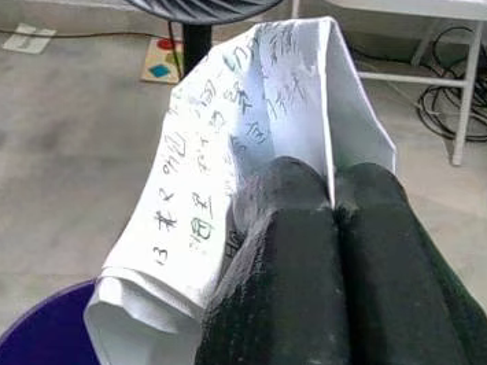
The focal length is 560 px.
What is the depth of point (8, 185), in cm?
106.1
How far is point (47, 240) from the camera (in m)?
0.986
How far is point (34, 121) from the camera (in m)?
1.189
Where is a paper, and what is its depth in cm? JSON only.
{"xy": [275, 92], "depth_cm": 11.7}
